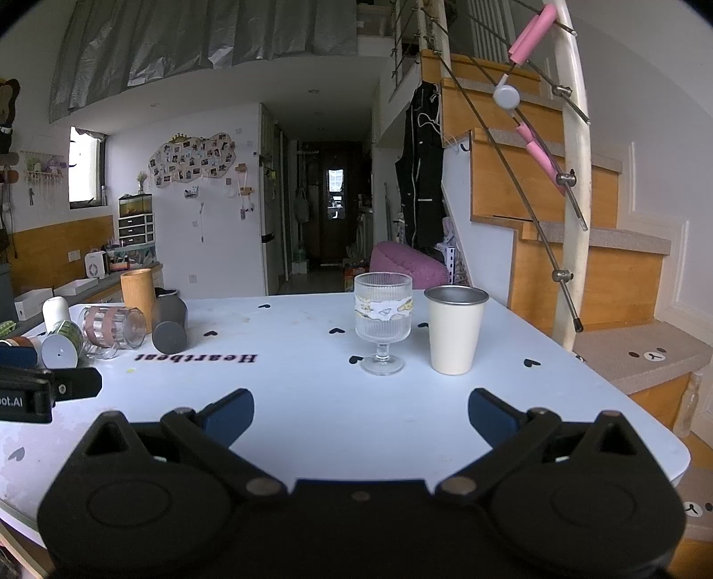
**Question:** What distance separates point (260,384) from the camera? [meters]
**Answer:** Approx. 0.390 meters.

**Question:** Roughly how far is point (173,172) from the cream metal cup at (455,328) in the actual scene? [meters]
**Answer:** Approx. 3.118 meters.

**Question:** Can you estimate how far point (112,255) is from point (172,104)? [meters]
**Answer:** Approx. 1.407 meters.

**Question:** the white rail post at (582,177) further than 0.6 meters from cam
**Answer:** Nope.

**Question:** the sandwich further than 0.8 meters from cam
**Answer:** Not in view.

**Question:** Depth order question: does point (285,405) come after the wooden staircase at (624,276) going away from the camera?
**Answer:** Nope.

